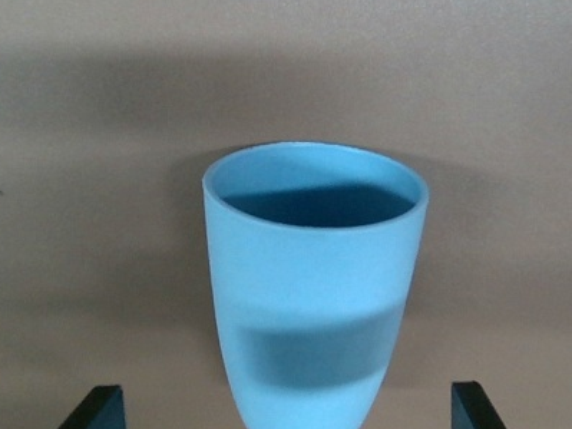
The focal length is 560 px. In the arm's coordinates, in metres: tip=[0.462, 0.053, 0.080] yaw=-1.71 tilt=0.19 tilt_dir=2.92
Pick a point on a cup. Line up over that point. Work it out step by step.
Cup: pixel (286, 335)
Where the gripper would land: (294, 342)
Gap right in the picture ≈ -0.003 m
Gap up in the picture ≈ 0.003 m
Picture right, in the arm's axes = (cos(yaw), sin(yaw)) = (cos(-1.71), sin(-1.71)) = (-0.139, -0.990)
Picture up, in the arm's axes = (-sin(yaw), cos(yaw)) = (0.990, -0.139)
Move = gap right × picture right + gap up × picture up = -0.003 × (-0.139, -0.990) + 0.003 × (0.990, -0.139) = (0.003, 0.003) m
Goal = tip + move = (0.462, 0.053) + (0.003, 0.003) = (0.465, 0.056) m
Length of the move = √(0.003² + 0.003²) = 0.004 m
Lined up to begin with (within 0.02 m)? 0.004 < 0.02, so yes
